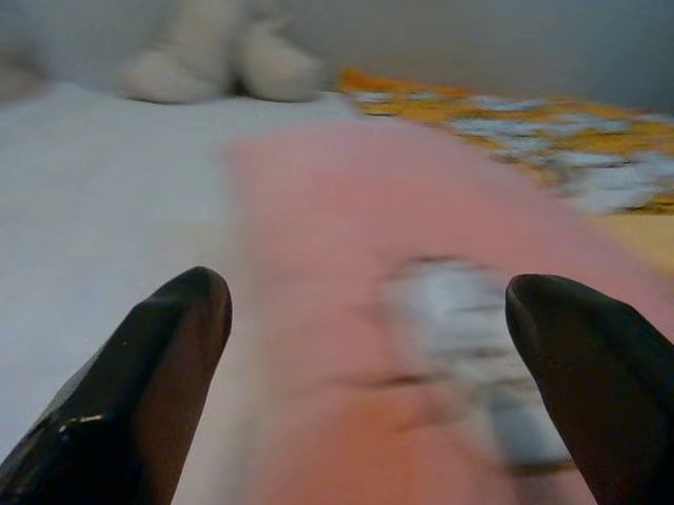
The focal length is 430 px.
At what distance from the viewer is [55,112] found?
84.9 centimetres

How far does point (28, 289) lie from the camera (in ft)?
1.13

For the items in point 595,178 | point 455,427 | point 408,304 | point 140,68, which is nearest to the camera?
point 455,427

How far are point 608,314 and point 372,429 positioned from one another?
0.08 metres

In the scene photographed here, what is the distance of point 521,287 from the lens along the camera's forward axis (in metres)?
0.10

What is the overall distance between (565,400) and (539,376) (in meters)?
0.01

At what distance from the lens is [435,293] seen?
0.544 feet

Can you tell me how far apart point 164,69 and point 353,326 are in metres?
0.98

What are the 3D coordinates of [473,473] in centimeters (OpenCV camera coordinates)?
(3.9, 6.4, 12.2)

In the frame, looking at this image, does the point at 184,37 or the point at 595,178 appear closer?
the point at 595,178

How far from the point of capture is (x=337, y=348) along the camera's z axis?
15.4cm

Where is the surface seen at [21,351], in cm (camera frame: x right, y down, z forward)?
(-21.1, 6.8, 28.7)

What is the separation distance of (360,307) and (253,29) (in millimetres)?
999

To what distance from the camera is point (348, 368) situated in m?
0.15

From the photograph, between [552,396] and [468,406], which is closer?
[552,396]

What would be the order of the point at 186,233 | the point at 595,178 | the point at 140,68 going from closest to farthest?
1. the point at 186,233
2. the point at 595,178
3. the point at 140,68

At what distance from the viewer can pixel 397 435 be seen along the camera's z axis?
13.0 cm

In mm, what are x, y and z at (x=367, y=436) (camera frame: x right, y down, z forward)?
(9, 57, 132)

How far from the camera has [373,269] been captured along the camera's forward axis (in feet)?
0.58

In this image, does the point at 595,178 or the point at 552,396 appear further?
the point at 595,178

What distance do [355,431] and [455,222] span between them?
12.5cm

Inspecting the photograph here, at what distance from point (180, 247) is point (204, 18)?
0.74 meters

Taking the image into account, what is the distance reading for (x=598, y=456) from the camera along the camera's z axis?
7.4cm
